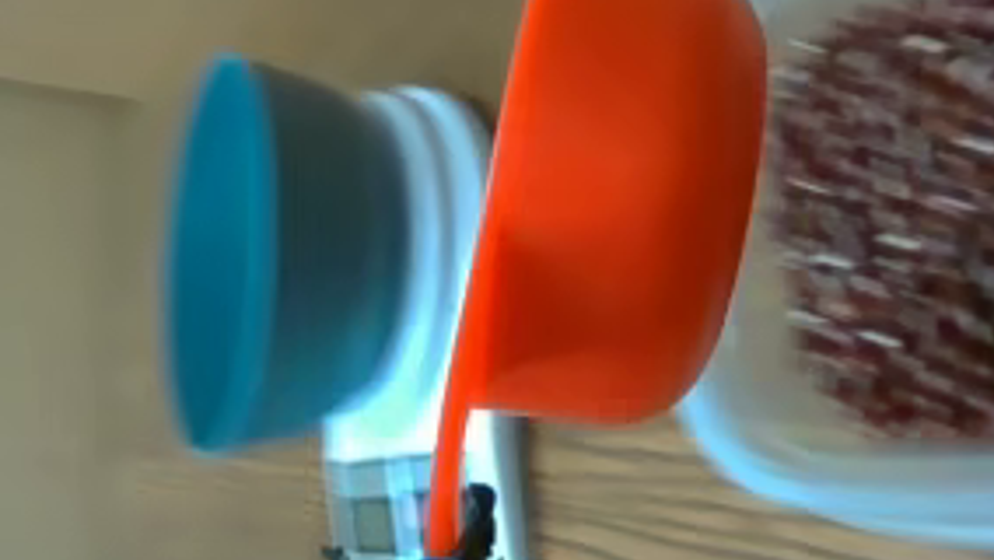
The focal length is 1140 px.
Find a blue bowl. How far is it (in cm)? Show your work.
Location: (288, 215)
Edges: (285, 75), (285, 435)
Size in pixels = 435 − 75 = 360 px
True size ≈ 13.9 cm
Distance from the camera = focal length × true size / size in pixels = 1140 × 13.9 / 360 = 44.0 cm
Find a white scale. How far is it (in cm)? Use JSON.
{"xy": [383, 421], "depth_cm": 48.1}
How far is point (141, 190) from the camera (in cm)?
112.1
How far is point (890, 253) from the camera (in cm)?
23.2
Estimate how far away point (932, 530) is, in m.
0.184
